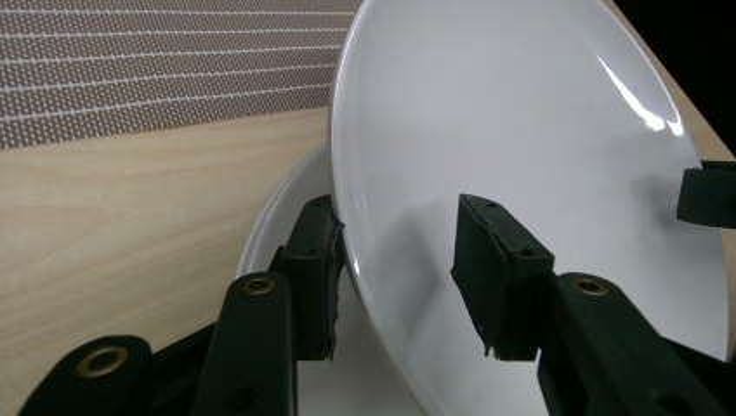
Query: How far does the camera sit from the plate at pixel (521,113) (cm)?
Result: 15.8 centimetres
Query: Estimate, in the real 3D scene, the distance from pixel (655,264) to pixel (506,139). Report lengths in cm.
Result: 9.6 centimetres
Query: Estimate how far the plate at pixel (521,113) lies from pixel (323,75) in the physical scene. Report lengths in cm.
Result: 10.4 centimetres
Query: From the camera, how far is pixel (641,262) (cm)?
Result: 16.8 centimetres
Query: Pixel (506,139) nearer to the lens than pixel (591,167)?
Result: yes
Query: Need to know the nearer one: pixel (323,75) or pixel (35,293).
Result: pixel (35,293)
